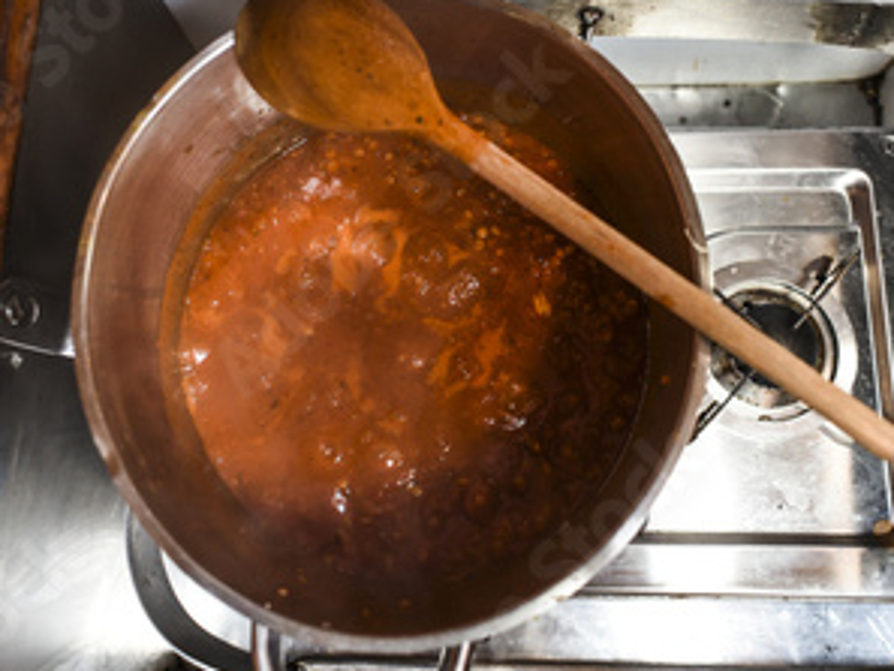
**What's the camera's distance to the pot rim?**
About 14.0 inches

**What's the distance to the wooden spoon handle at pixel x=669, y=287 from the camera position?**
About 14.5 inches

**Tell me the distance between the metal drip tray at pixel x=781, y=449 and the wooden spoon at pixel x=398, y=94.**
About 11.2 inches

